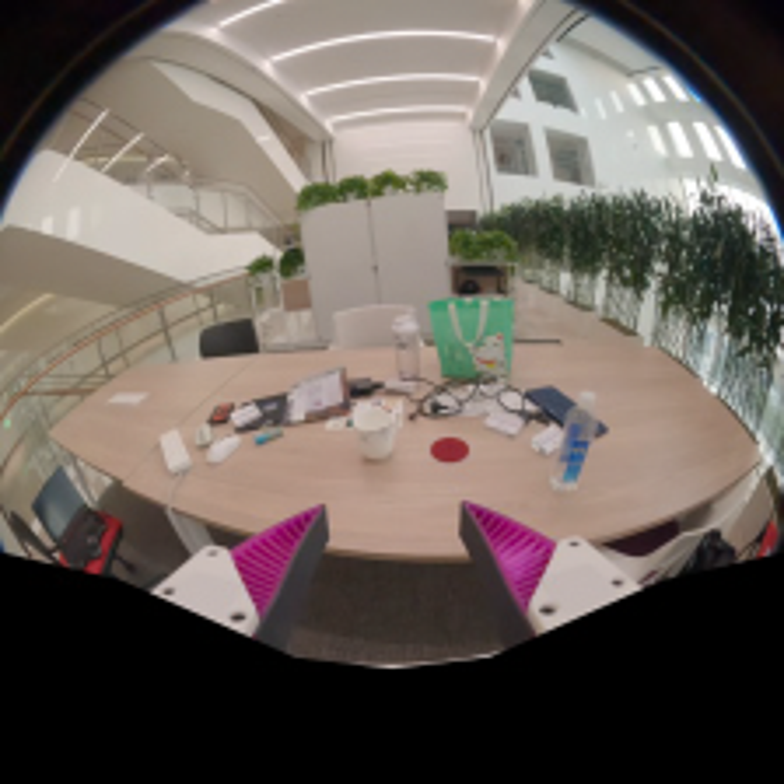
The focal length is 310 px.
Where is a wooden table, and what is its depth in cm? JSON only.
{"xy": [404, 509], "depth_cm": 55.0}
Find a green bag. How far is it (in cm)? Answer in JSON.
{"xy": [474, 337], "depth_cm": 92.9}
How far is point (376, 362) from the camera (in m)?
1.221
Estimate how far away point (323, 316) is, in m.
3.389
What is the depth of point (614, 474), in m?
0.532
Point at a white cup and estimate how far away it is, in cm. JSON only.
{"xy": [376, 428], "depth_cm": 63.6}
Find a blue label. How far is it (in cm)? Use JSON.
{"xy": [575, 446], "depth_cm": 47.5}
